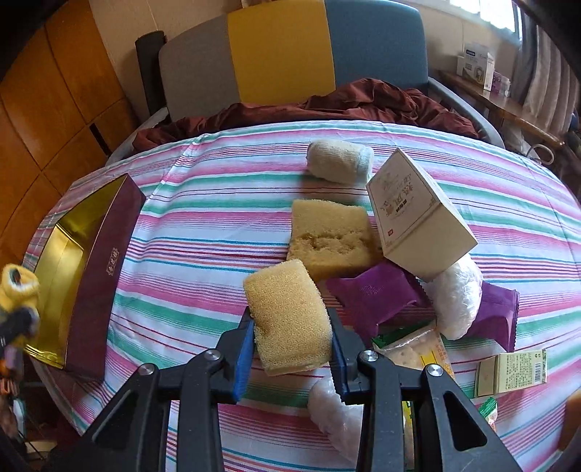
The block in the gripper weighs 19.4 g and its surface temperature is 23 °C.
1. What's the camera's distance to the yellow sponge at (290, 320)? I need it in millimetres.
About 99 mm
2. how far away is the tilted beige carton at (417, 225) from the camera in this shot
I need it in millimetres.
About 113 mm
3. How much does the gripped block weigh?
19.4 g
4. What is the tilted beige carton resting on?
It is resting on the pile of items on the bed.
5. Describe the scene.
A black gripper holds a tan, sponge-like block above a bed with a striped cover. A pile of mixed items, including purple pieces, cartons and rolled white cloth, lies on the right, and an open box sits on the left. Behind the bed is a headboard with colored panels.
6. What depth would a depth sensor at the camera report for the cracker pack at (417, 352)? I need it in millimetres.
About 117 mm
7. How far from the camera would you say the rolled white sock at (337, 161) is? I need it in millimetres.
About 212 mm
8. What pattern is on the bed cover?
Multicolored stripes
